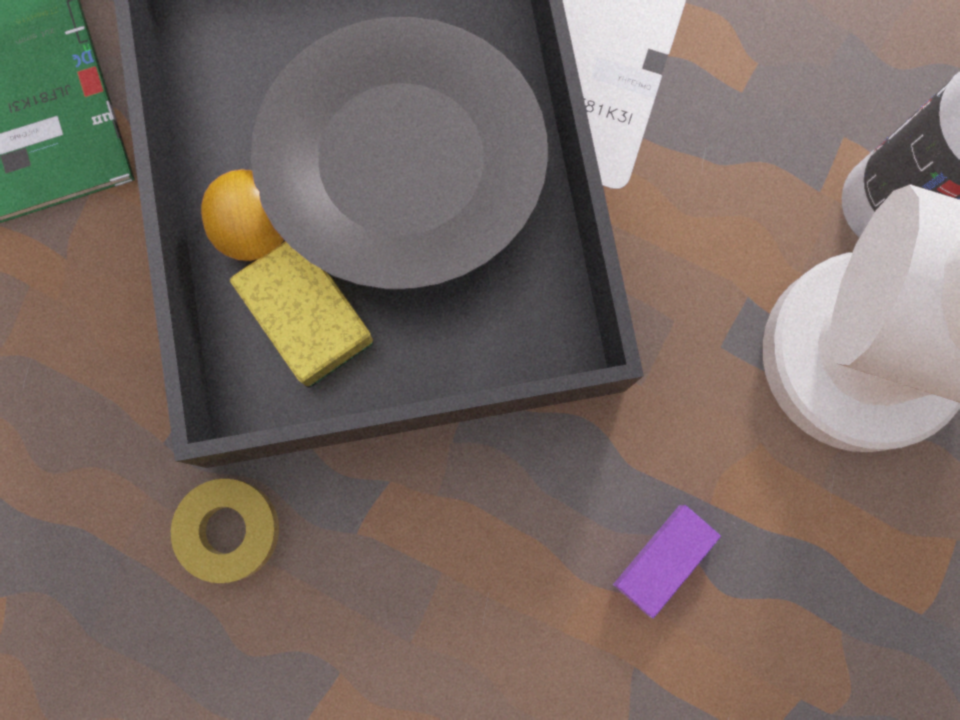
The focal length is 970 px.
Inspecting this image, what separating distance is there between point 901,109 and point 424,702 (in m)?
0.557

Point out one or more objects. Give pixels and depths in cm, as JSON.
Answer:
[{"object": "block", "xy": [667, 560], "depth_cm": 65.1}, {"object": "sponge", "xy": [302, 313], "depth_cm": 66.0}]

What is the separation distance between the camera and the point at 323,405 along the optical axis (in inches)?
26.89

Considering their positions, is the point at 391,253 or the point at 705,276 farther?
the point at 705,276

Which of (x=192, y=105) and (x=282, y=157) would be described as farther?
(x=192, y=105)

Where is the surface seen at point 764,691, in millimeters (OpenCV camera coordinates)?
(194, 226, 659)

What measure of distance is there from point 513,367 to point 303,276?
0.525 feet

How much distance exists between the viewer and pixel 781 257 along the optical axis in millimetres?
710

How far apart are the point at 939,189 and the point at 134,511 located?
0.571 metres

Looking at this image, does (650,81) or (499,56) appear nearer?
(499,56)

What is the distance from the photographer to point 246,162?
0.712m

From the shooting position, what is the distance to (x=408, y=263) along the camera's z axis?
642mm

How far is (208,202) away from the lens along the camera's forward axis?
2.122 ft

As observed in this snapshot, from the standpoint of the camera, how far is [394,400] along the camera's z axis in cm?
68.4

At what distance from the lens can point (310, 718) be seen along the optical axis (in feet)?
2.135

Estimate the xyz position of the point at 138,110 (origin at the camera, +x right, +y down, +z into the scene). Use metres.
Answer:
(-0.227, -0.166, 0.642)

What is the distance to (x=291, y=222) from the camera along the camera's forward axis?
0.644 metres

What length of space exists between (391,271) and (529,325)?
0.377 feet
